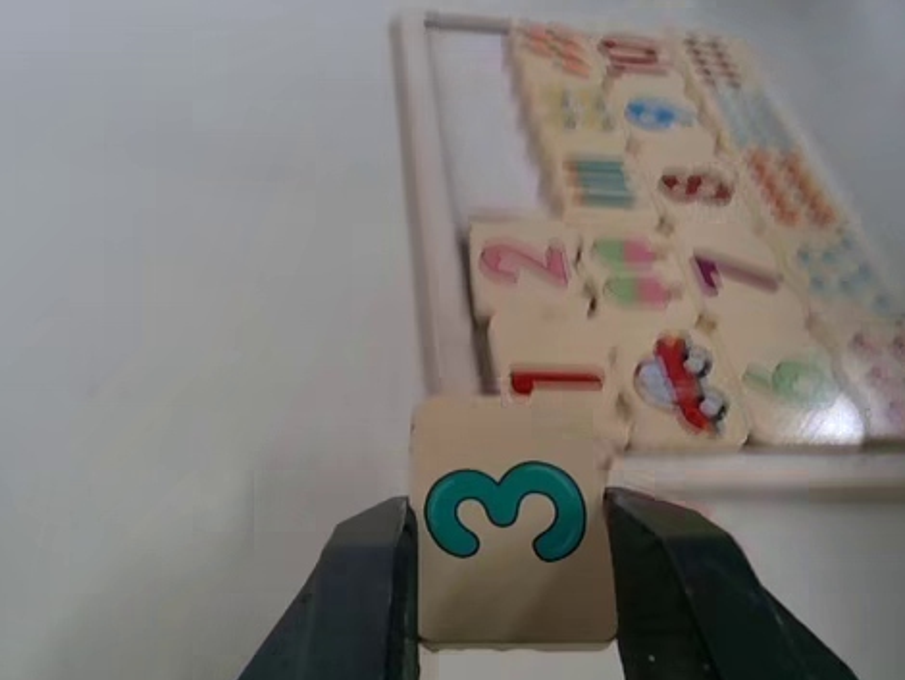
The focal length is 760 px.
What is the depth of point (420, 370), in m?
0.17
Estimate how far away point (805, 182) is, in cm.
22.5
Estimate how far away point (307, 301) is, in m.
0.17
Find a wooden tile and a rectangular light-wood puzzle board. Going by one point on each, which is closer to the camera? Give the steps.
Wooden tile: pixel (509, 478), depth: about 9.9 cm
Rectangular light-wood puzzle board: pixel (642, 255), depth: about 19.2 cm
Compare the depths: 9.9 < 19.2
Closer: wooden tile
